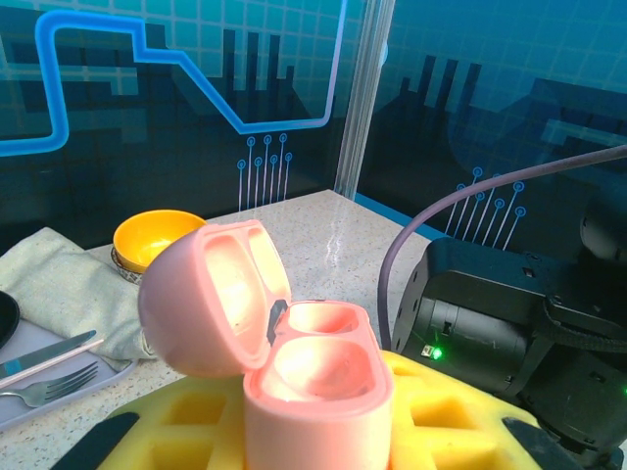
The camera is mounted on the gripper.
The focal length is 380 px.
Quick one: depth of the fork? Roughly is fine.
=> 32 centimetres
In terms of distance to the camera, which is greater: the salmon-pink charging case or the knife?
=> the knife
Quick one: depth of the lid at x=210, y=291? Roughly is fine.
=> 6 centimetres
